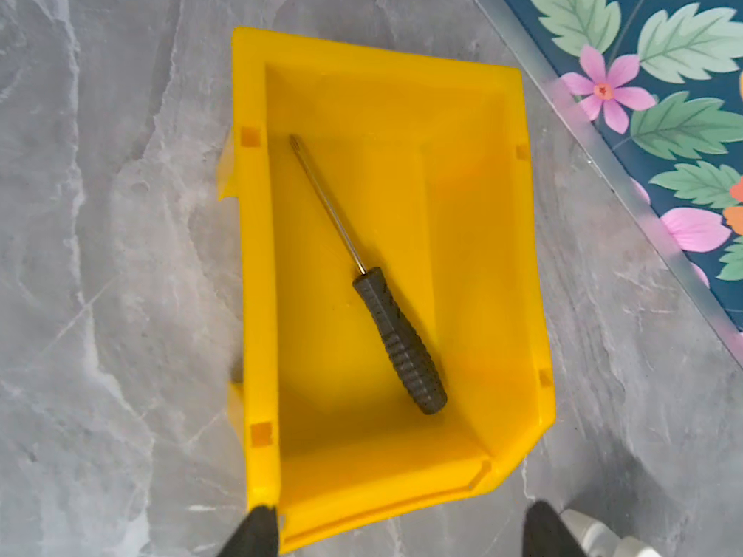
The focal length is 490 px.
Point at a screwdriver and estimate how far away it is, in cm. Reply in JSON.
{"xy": [401, 340], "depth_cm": 24.1}
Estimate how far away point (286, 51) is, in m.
0.18
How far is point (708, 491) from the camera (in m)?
0.36
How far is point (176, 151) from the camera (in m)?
0.23
